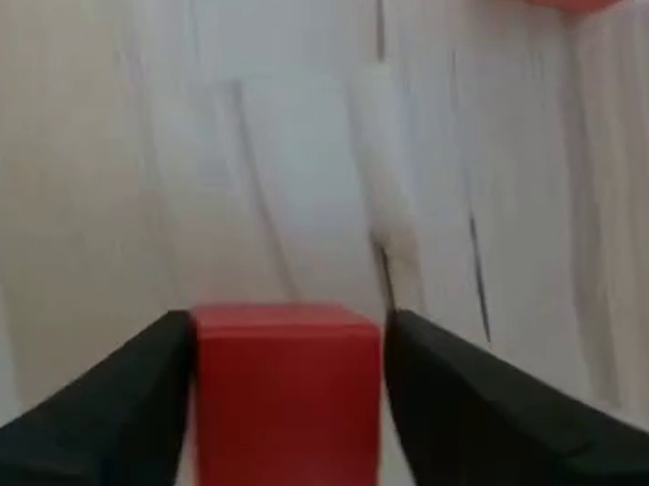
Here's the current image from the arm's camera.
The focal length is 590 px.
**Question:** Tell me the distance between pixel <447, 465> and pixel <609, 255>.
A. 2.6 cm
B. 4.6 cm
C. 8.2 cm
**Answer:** C

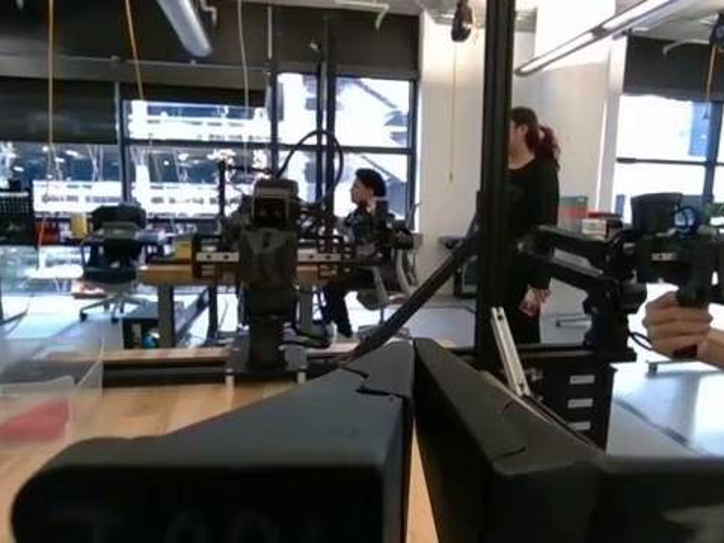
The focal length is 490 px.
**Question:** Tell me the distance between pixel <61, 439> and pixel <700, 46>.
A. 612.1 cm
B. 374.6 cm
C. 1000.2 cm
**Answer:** A

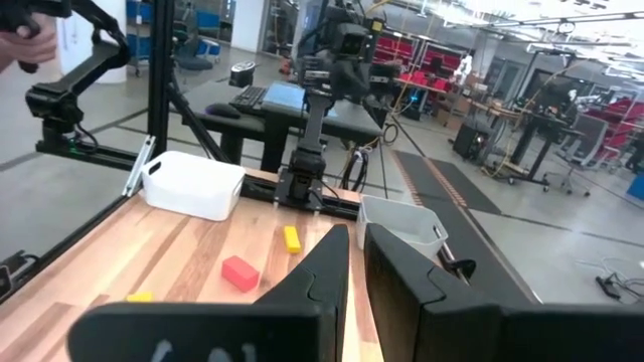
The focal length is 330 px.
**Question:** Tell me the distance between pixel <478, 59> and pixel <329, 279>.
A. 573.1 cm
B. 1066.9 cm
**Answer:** A

